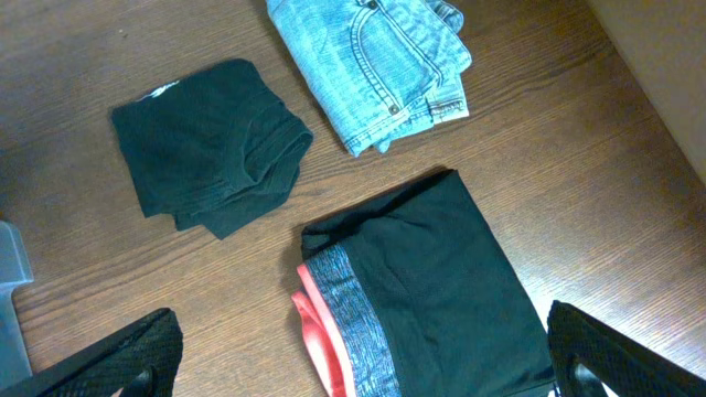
Question: from the fingertips, is the black garment at (x=214, y=139) under 600 millimeters away
True or false?
Answer: true

Question: How much should the end effector move right or left, up or down, and forward or back to get to the blue garment at (x=381, y=54)?
Answer: right: 29 millimeters, up: 53 millimeters, forward: 305 millimeters

